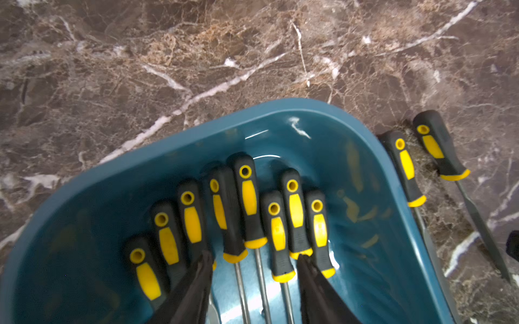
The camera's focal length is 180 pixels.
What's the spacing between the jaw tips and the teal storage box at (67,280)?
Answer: 0.085 m
